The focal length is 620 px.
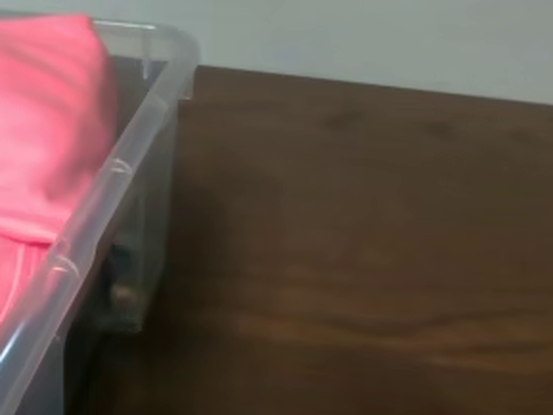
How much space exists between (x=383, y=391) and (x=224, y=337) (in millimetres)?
85

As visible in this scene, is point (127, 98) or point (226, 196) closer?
point (127, 98)

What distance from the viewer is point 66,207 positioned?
20.0 cm

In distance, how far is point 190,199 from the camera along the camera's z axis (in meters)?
0.431

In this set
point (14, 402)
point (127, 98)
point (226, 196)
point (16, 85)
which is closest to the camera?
point (14, 402)

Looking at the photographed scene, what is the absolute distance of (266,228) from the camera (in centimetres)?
41.0

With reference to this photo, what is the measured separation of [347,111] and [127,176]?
372 millimetres

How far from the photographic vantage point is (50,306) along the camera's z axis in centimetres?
16.4

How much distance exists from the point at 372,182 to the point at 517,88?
0.227 m

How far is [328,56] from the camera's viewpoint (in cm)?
59.0

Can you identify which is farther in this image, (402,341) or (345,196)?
(345,196)

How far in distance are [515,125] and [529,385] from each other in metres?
0.306

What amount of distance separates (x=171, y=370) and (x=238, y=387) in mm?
34

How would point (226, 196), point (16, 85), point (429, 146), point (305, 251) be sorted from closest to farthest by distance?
point (16, 85), point (305, 251), point (226, 196), point (429, 146)

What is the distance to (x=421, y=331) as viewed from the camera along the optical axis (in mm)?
342

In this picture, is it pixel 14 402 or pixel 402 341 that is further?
pixel 402 341

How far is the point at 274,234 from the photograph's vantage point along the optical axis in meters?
0.404

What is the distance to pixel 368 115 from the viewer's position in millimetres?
556

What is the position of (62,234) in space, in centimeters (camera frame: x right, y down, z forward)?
(-6.2, 0.8, 18.3)

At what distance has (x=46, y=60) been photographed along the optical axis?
25.1cm

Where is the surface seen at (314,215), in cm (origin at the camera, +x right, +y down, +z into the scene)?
(2.6, 0.5, 42.5)

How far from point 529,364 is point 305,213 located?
0.169m

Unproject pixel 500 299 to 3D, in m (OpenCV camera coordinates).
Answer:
(0.132, 0.054, 0.367)
